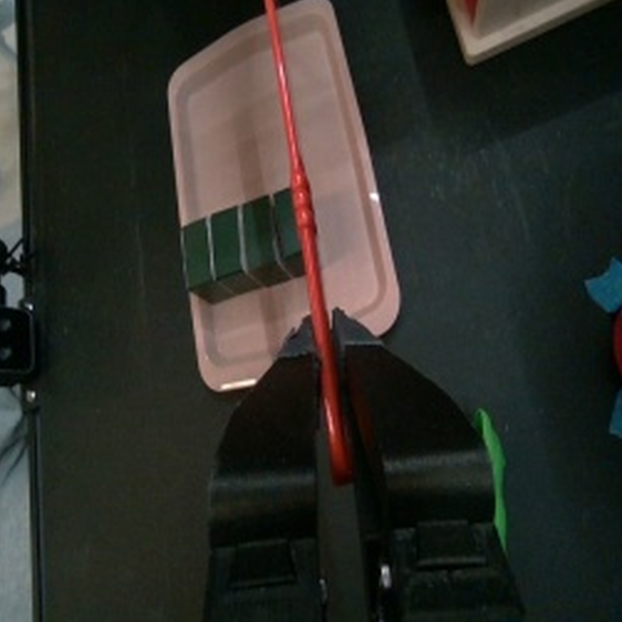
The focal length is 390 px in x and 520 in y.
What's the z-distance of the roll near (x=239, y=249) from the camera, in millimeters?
About 275 millimeters
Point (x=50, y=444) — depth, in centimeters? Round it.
About 32 centimeters
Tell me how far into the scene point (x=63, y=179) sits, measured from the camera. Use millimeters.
About 379 millimeters
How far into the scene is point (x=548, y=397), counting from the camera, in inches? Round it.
About 10 inches
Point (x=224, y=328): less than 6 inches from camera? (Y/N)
N
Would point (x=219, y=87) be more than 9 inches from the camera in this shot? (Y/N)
Y
